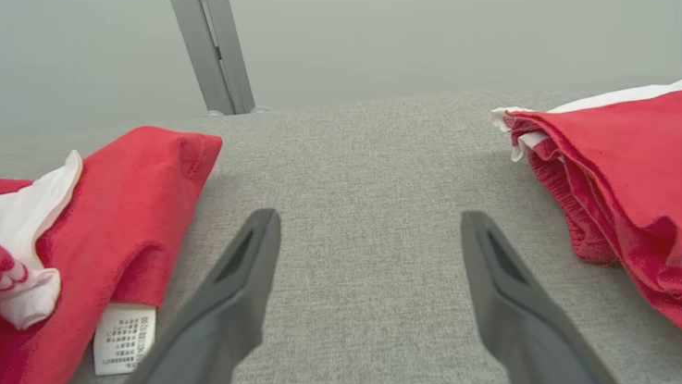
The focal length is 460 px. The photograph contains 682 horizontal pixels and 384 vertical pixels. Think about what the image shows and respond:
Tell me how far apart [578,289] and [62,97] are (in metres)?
0.751

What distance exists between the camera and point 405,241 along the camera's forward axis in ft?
0.786

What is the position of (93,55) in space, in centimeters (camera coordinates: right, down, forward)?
(-35.7, -19.9, 66.3)

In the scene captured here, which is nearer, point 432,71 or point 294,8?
point 294,8

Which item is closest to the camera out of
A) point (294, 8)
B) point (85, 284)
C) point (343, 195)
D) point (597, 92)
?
point (85, 284)

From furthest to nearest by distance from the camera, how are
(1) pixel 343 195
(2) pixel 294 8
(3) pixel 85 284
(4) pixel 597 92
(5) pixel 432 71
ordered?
(5) pixel 432 71
(2) pixel 294 8
(4) pixel 597 92
(1) pixel 343 195
(3) pixel 85 284

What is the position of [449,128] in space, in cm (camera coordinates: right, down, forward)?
(8.1, -4.8, 33.7)

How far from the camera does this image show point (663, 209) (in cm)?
17.5

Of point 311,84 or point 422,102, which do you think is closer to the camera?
point 422,102

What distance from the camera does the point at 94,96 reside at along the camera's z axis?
699mm

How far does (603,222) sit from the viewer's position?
195 millimetres

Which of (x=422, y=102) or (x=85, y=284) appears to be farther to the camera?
(x=422, y=102)

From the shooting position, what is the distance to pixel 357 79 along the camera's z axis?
693 mm

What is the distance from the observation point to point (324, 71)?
686 mm

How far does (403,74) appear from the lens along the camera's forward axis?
68.9cm

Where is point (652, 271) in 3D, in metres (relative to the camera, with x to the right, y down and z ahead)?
(0.120, 0.031, 0.172)

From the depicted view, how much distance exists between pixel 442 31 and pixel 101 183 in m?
0.542

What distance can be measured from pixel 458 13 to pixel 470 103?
32.6 cm

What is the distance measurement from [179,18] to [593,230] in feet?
1.998

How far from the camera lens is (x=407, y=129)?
34.5cm

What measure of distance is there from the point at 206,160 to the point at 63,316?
4.59 inches

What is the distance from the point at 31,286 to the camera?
0.639 ft

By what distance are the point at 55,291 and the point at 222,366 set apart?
15.7 centimetres
